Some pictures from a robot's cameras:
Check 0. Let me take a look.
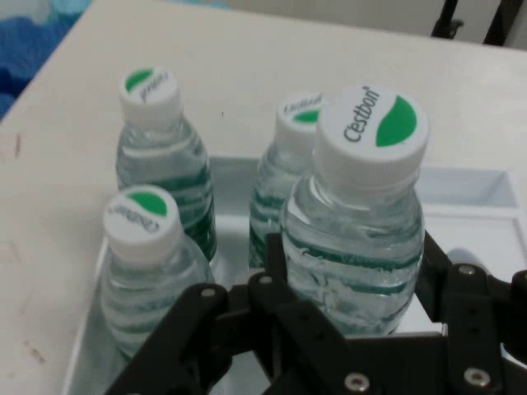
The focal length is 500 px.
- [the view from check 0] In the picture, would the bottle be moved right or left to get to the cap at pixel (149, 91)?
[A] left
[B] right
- [A] left
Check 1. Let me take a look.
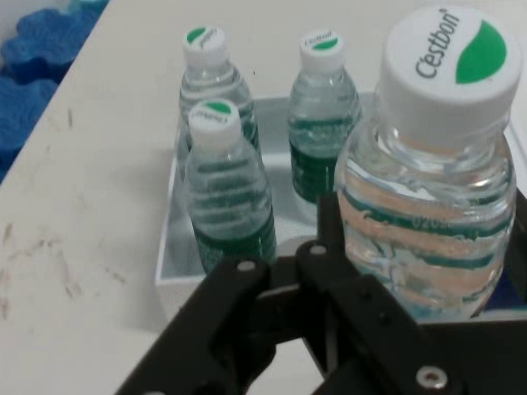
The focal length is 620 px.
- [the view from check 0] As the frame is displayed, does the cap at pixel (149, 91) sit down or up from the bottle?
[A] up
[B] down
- [A] up
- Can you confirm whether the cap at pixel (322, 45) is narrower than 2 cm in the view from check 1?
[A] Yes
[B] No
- [B] No
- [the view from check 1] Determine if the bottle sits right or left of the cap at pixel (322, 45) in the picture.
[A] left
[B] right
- [A] left
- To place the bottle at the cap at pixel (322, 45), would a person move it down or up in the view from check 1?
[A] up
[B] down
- [A] up
